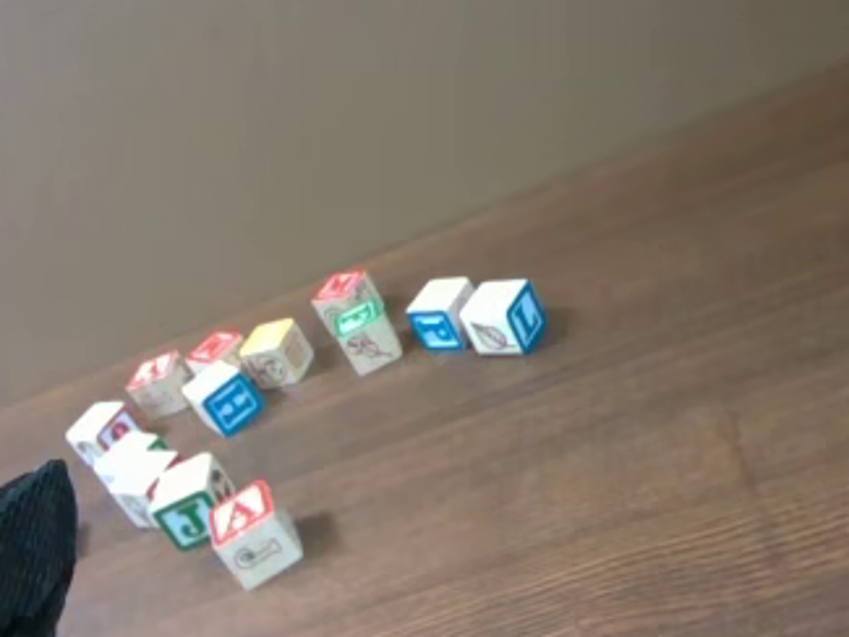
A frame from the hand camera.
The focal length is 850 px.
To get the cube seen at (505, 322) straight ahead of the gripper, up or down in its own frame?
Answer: down
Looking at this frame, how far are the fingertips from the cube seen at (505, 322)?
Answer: 34.9 cm
